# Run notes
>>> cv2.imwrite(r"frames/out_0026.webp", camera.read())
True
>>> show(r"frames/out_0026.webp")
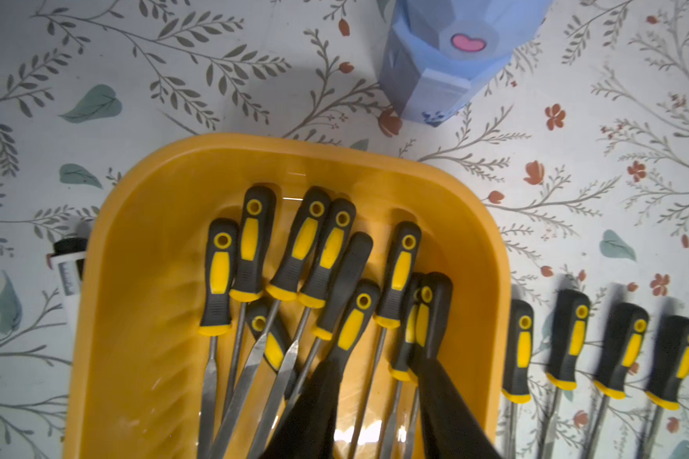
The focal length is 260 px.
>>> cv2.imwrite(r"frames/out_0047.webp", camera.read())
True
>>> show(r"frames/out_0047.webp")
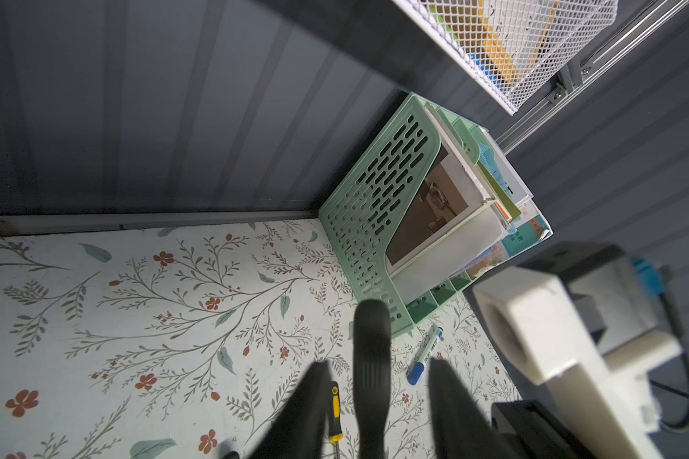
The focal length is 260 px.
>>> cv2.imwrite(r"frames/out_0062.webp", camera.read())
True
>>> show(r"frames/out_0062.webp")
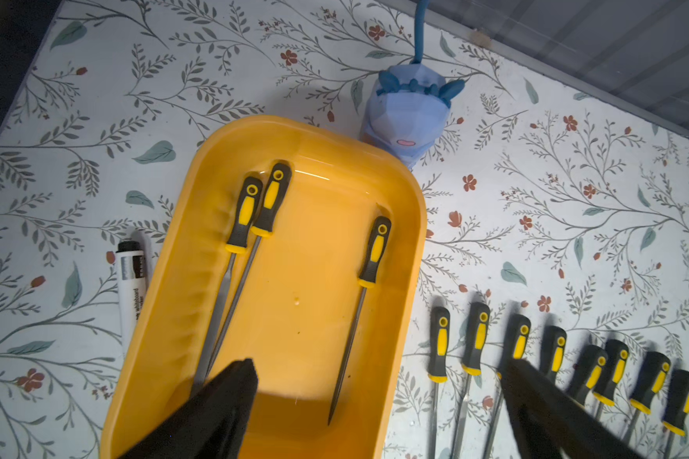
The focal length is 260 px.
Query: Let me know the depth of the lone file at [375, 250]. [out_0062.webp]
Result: 9.2 in
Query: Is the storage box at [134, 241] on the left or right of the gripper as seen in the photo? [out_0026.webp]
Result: left
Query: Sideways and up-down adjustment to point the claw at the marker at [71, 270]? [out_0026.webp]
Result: 6.4 in to the left, 0.2 in up
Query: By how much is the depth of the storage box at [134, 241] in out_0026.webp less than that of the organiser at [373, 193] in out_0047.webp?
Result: 12.3 in
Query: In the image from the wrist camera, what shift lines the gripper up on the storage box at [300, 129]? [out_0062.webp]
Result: 2.1 in to the left, 2.4 in up
